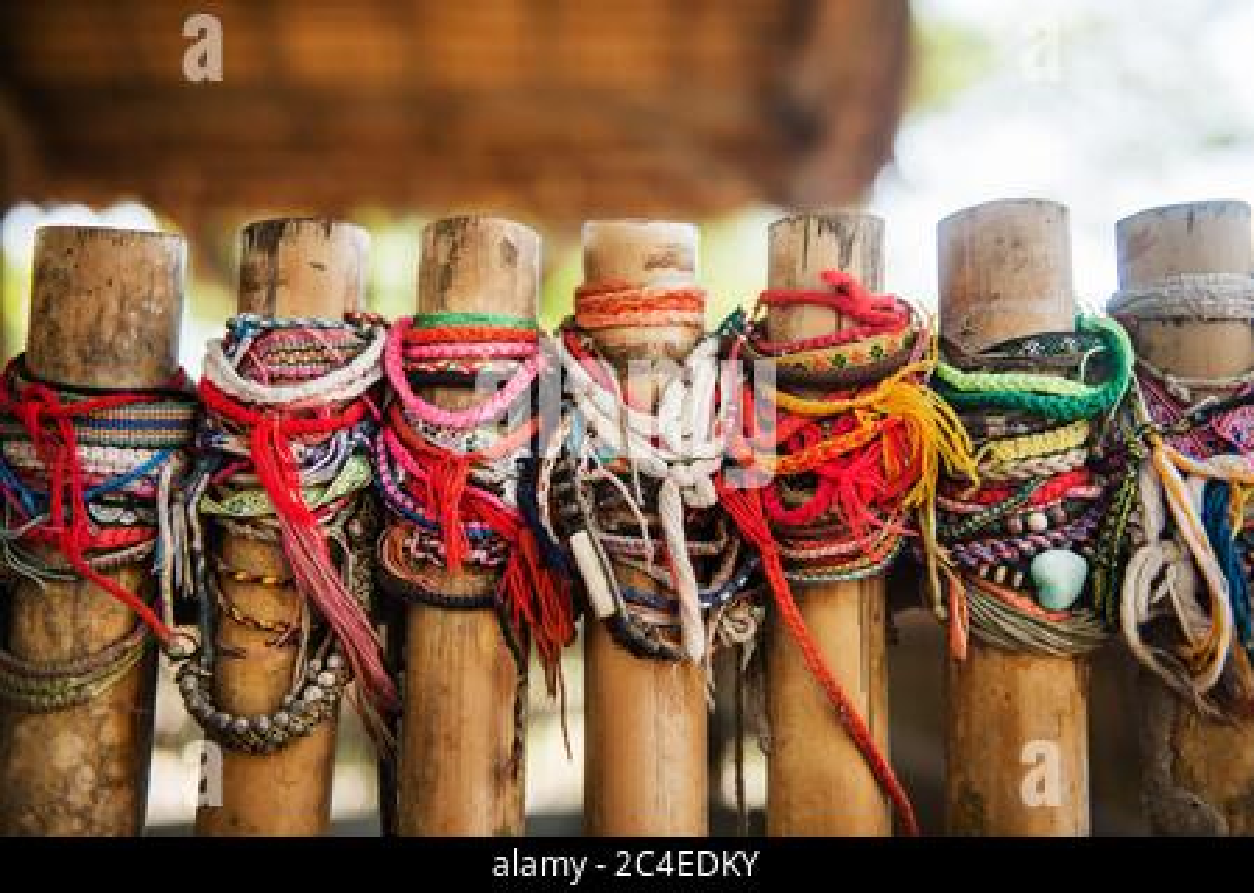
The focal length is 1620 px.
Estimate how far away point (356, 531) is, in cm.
70.7
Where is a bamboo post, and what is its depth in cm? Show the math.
Location: (1001, 682)
Edge pixels: (1006, 202), (1018, 833)
Span in pixels = sqrt((1018 - 1006)^2 + (833 - 202)^2) = 631 px
Actual span: about 27.7 cm
Depth = focal length * actual span / span in pixels = 1620 * 27.7 / 631 = 71.1 cm
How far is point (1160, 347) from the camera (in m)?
0.729
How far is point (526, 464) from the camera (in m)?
0.698
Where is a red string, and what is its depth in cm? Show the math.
Location: (808, 646)
Edge pixels: (721, 478), (914, 835)
Span in pixels = sqrt((914 - 721)^2 + (835 - 478)^2) = 406 px
Actual span: about 17.4 cm
Depth = focal length * actual span / span in pixels = 1620 * 17.4 / 406 = 69.4 cm
